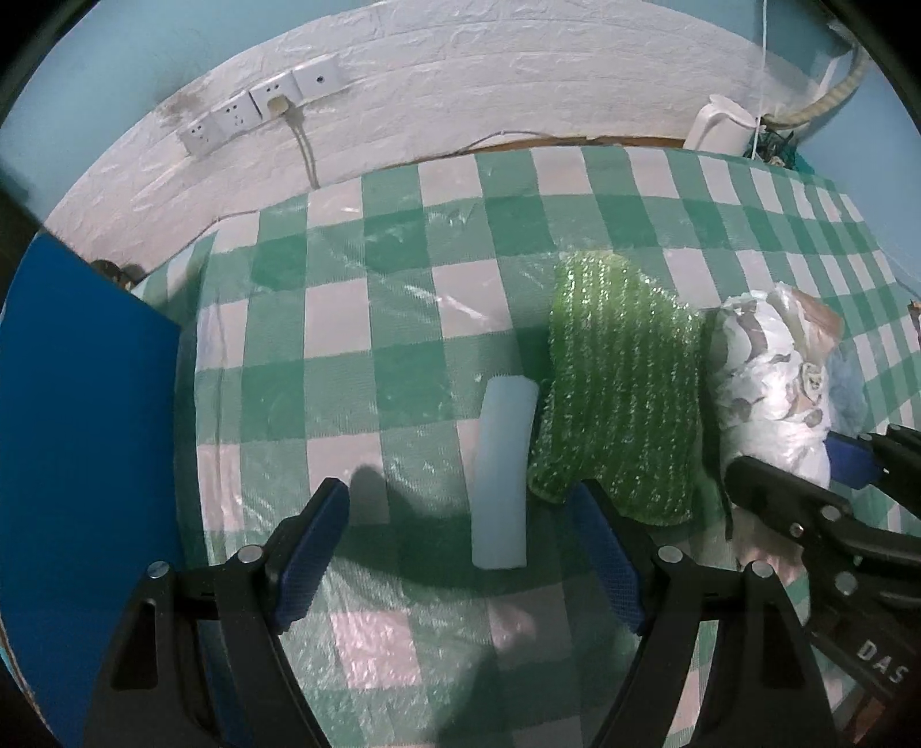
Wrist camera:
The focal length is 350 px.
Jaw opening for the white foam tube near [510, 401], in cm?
Roughly 1.8 centimeters

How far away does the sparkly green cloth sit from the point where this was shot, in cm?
Roughly 12.3 centimeters

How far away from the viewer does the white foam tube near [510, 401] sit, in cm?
Roughly 12.4 centimeters

